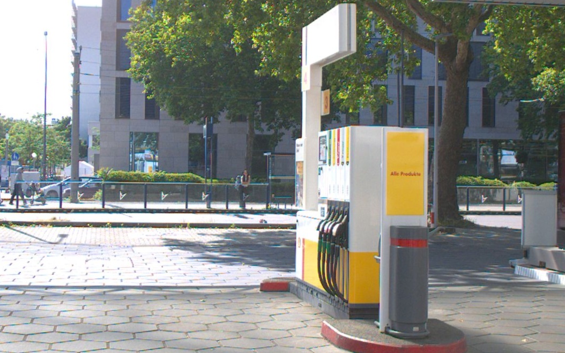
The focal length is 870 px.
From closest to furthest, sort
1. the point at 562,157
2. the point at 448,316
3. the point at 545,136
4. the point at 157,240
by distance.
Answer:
the point at 448,316, the point at 562,157, the point at 157,240, the point at 545,136

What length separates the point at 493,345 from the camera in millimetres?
7961

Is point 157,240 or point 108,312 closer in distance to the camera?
point 108,312

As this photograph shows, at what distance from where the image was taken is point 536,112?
6860 cm

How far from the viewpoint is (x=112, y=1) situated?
7262 cm

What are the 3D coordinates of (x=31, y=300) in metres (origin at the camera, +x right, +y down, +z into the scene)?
(-3.03, 1.42, 10.30)

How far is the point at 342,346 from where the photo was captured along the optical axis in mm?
7777

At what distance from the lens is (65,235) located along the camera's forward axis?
68.0ft

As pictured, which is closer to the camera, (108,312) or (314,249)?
(108,312)

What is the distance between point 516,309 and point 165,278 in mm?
5072

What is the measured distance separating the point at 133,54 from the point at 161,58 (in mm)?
1974

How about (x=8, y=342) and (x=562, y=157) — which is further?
(x=562, y=157)

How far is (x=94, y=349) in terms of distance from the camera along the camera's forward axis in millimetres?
7416

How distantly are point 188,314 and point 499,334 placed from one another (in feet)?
10.6

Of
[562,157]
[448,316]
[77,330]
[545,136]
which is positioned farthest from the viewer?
[545,136]

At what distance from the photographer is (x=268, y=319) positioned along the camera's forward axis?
29.9 ft

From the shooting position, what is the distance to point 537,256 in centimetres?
1399

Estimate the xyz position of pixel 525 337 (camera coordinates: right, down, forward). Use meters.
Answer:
(2.31, 1.46, 8.41)

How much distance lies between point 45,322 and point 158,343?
147 centimetres

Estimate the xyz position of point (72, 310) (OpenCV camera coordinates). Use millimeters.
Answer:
(-2303, 1404, 9375)

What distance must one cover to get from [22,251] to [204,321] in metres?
9.02

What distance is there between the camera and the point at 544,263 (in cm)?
1383

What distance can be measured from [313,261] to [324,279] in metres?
0.48
